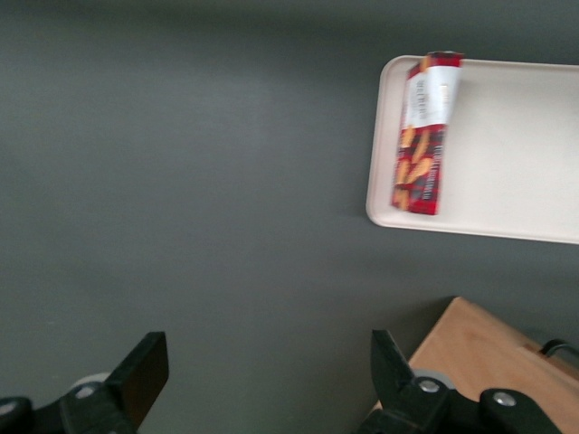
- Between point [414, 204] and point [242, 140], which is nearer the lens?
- Point [414, 204].
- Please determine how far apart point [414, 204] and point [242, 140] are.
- 29.0 cm.
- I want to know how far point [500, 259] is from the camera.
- 57.4 cm.
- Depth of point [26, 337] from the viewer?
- 67.7 cm.
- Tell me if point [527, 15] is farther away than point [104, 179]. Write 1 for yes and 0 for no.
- 0
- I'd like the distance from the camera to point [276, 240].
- 60.2 cm.
